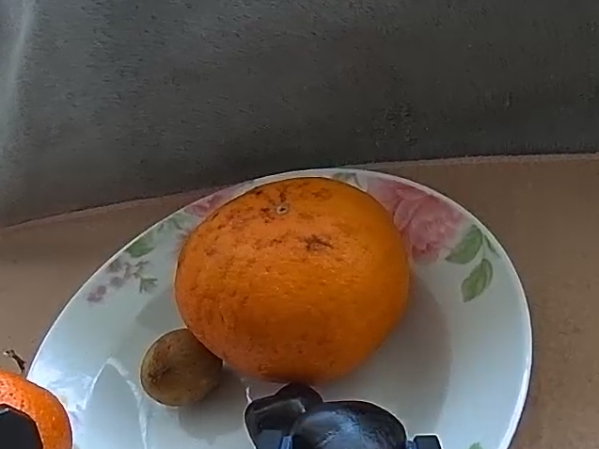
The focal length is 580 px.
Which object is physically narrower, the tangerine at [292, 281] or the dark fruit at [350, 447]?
the dark fruit

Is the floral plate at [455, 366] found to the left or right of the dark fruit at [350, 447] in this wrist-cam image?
right

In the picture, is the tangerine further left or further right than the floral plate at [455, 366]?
left

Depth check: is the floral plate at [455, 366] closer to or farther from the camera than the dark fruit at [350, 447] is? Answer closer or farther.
farther

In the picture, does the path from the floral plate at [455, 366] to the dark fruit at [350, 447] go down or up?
down

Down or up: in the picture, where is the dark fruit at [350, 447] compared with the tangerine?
down

